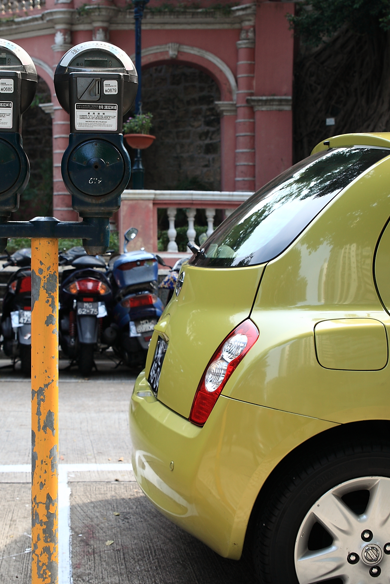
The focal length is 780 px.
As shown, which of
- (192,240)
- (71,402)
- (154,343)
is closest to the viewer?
(154,343)

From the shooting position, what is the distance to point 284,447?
2.47 meters

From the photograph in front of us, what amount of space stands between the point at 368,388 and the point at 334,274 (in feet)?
1.27

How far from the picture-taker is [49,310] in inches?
91.3

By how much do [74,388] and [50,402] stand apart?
4.58 m

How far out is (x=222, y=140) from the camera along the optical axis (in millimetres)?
16133

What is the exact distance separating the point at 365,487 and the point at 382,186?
3.24ft

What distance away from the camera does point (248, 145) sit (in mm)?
15888

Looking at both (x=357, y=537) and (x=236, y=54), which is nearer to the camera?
(x=357, y=537)

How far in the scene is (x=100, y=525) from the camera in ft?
12.0

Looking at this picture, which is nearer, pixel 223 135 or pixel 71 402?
pixel 71 402

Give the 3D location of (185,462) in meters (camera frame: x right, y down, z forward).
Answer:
(-0.03, 0.57, 2.60)

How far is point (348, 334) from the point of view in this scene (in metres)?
2.50

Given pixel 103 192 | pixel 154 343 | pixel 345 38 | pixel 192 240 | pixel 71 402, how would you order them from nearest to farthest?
1. pixel 103 192
2. pixel 154 343
3. pixel 71 402
4. pixel 192 240
5. pixel 345 38

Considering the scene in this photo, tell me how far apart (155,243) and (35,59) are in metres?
7.25

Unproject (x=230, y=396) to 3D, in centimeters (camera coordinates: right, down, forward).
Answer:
(11, 33, 250)

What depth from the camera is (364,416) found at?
8.14 ft

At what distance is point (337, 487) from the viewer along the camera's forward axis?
2.51 meters

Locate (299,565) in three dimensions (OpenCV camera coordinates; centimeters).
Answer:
(33, 87, 253)

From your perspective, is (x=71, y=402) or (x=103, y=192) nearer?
(x=103, y=192)

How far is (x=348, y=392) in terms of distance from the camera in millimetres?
2471

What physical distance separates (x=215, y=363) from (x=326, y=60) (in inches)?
569

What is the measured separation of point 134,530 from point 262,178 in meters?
12.6
